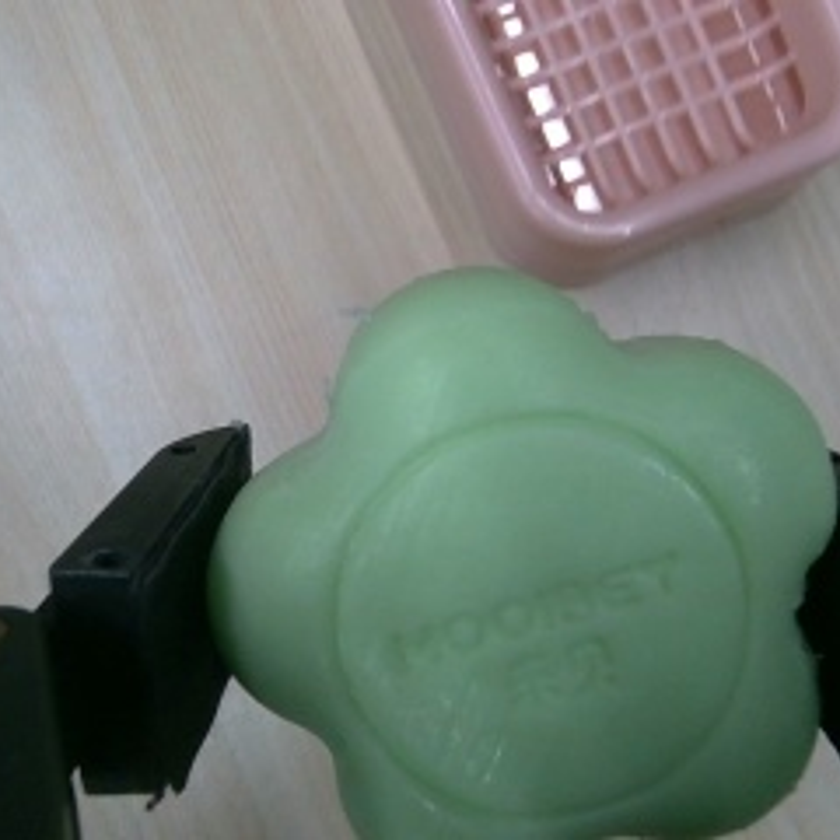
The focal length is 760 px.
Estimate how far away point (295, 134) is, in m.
0.19
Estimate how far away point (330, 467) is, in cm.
7.1
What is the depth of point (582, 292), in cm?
19.1
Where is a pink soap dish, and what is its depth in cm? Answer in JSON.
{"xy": [645, 113], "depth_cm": 17.6}
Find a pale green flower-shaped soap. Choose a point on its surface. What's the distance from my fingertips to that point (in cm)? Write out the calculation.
Where the fingertips would meet: pixel (478, 463), depth ≈ 11.2 cm
Pale green flower-shaped soap: pixel (509, 568), depth ≈ 6.6 cm
Forward = object depth - fingertip depth = 6.6 - 11.2 = -4.6 cm
Right of the fingertips ≈ -0.1 cm
Down from the fingertips ≈ 0.6 cm
Distance = sqrt(forward^2 + right^2 + down^2) = sqrt((-4.6)^2 + (-0.1)^2 + 0.6^2) = 4.6 cm
